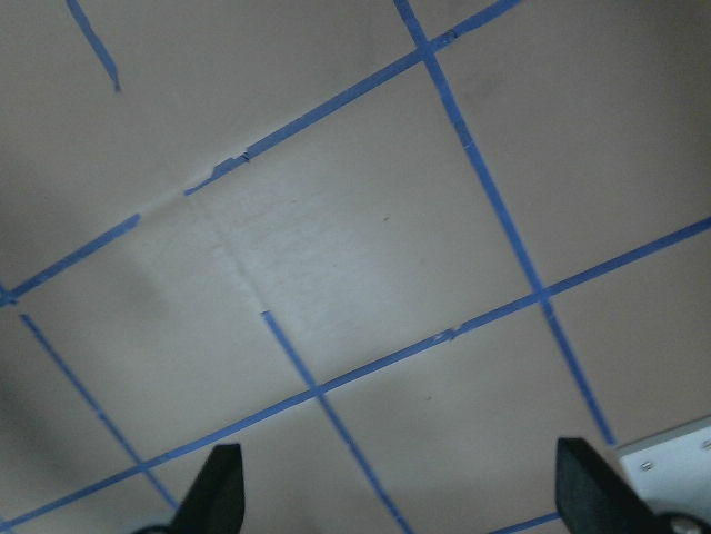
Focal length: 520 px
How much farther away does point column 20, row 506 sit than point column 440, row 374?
roughly 0.129 metres
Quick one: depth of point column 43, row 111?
roughly 0.470 metres
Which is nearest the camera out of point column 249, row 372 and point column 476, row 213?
point column 476, row 213
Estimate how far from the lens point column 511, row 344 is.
roughly 0.500 metres
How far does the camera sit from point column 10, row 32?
roughly 0.448 metres
